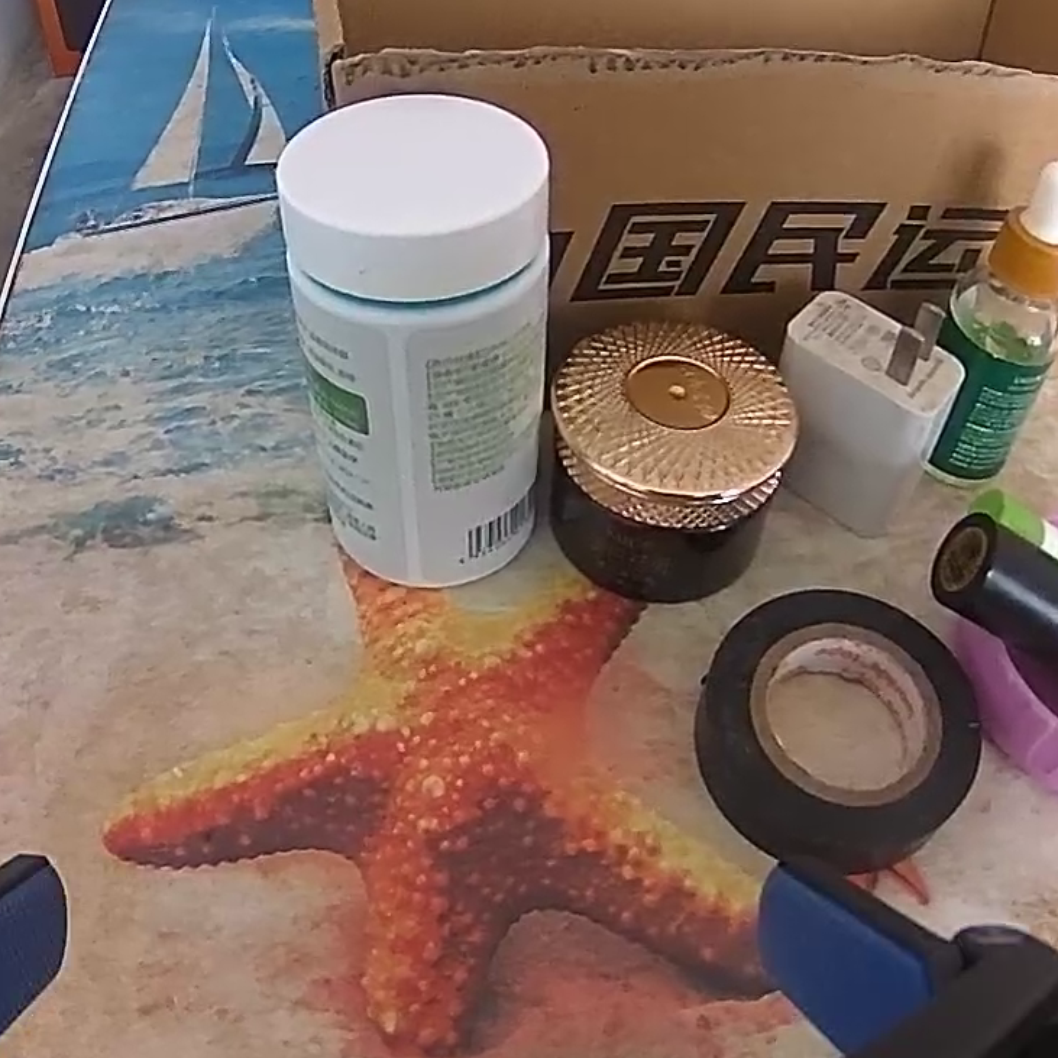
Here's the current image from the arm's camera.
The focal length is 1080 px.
Input: If a robot sorting these two by position mixed up its rule and ordered them left-to-right instead of right-to-left, which comes first, the white pill bottle at [416, 204] or the gold-lidded dark jar?
Output: the white pill bottle
Input: If the white pill bottle at [416, 204] slid into the gold-lidded dark jar, which way would the gold-lidded dark jar get knocked from the camera's view, left or right?
Output: right
Input: Treating the image as a 2D array with row 0 at the bottom, is the gold-lidded dark jar in a higher-numbered row than the white pill bottle at [416, 204]?
Output: no
Input: If the image is revealed gradually from the bottom up, which of the white pill bottle at [416, 204] or the gold-lidded dark jar appears first?
Output: the gold-lidded dark jar
